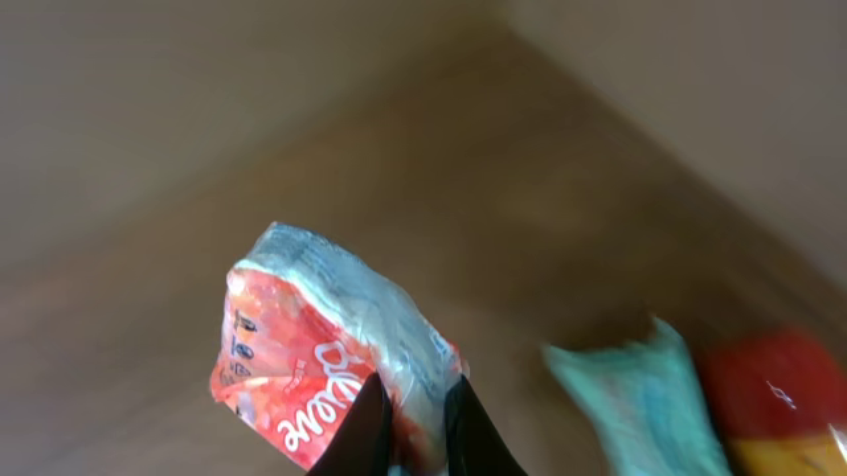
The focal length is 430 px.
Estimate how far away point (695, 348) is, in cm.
29.1
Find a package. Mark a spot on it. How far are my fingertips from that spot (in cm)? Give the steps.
Where the fingertips would meet: at (418, 394), depth ≈ 9.5 cm
Package: at (630, 384), depth ≈ 25.3 cm
Ahead = object depth - fingertip depth = 25.3 - 9.5 = 15.8 cm
Right of the fingertips ≈ 12.5 cm
Down from the fingertips ≈ 5.3 cm
Distance = √(ahead² + right² + down²) = √(15.8² + 12.5² + 5.3²) = 20.8 cm
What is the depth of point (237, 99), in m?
0.28
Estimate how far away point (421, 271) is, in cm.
30.3
